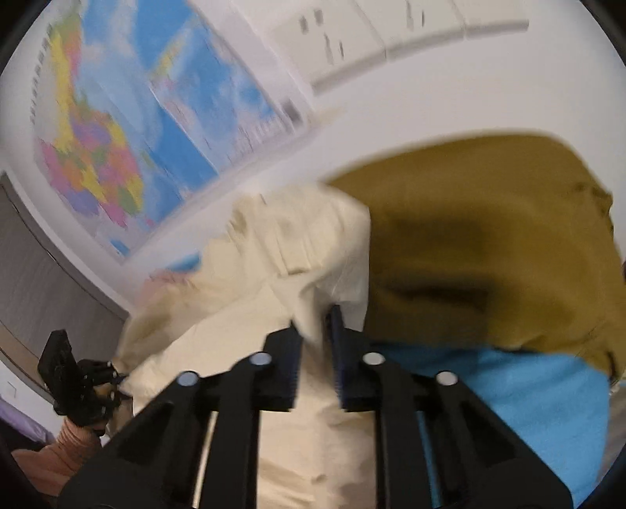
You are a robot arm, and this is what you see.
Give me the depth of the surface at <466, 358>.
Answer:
13.5 cm.
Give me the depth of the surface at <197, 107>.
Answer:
25.6 cm.
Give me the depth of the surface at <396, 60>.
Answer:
17.0 cm.
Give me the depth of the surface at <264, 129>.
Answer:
27.1 cm.
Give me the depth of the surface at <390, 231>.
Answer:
19.3 cm.
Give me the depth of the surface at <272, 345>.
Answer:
9.0 cm.
